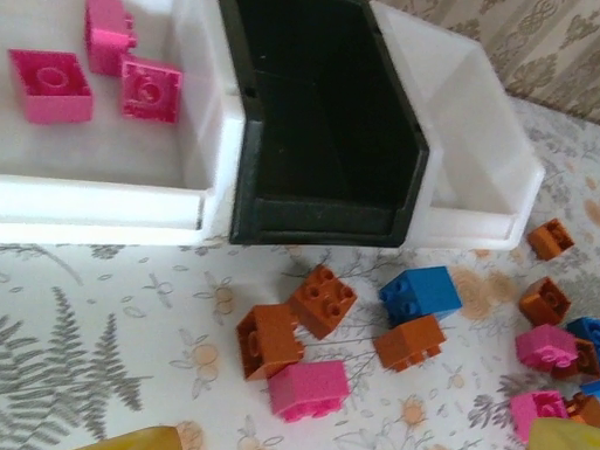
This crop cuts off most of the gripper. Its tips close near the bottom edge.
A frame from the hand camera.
left or right of the jaws: the black bin at 319,217
Answer in a sentence. -> Relative to the end effector, the black bin at 319,217 falls on the left.
Distance the end effector must still advance to come level with the black bin at 319,217, in centimeters? Answer in a sentence. -> Measured along the approach axis, the fingertips are short of the black bin at 319,217 by 19 cm.
